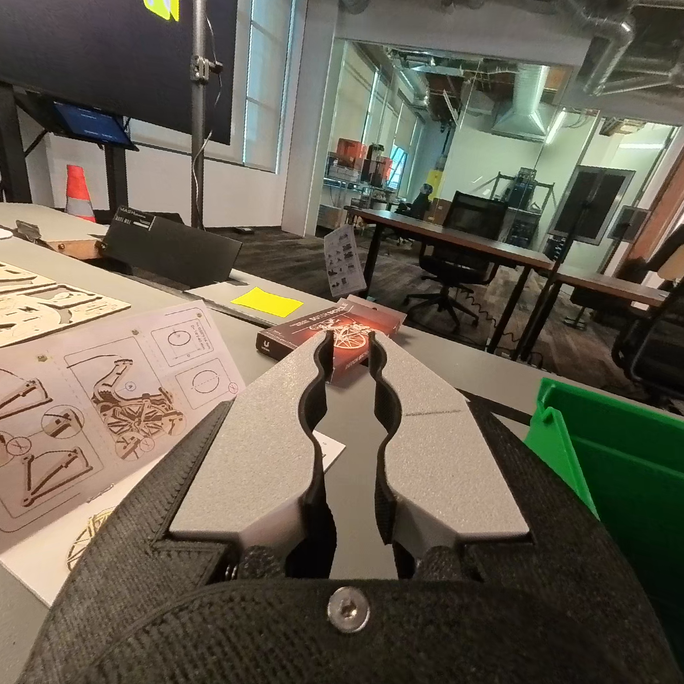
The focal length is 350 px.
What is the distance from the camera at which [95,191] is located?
2737 millimetres

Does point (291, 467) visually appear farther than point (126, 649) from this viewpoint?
Yes

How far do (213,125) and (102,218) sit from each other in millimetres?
845

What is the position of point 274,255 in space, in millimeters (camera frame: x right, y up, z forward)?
(-722, 907, 3947)

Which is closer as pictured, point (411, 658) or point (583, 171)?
point (411, 658)

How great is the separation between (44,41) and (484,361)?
180.9cm

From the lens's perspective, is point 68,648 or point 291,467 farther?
point 291,467

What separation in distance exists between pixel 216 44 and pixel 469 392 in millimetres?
2327

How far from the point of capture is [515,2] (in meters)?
3.849

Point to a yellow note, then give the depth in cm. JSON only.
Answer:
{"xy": [266, 300], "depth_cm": 51.5}

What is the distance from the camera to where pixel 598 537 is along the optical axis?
0.059m

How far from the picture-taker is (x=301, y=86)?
4904mm

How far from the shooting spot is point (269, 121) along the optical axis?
474.5 centimetres

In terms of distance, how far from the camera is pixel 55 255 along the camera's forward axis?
19.96 inches

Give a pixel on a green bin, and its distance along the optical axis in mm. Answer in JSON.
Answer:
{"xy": [659, 514], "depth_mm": 176}

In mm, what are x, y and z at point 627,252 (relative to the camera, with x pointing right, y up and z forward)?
(3359, 1021, 4122)

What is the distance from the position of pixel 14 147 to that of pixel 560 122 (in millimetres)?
6110

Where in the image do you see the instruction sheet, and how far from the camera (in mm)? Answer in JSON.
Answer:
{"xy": [82, 413], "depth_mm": 192}

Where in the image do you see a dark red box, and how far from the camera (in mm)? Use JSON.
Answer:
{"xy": [295, 330], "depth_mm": 387}

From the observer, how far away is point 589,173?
1630 millimetres

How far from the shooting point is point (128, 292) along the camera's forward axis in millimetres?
436
